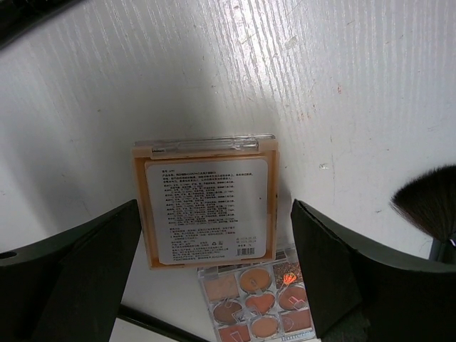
My fingers vs the tan square compact at x=208, y=190: how far apart, left to right? Use cm. Leave out the unit. Positive means left.
0.3
What's the depth of the tan square compact at x=208, y=190 in this frame? Use cm. Leave out the unit.
13.8
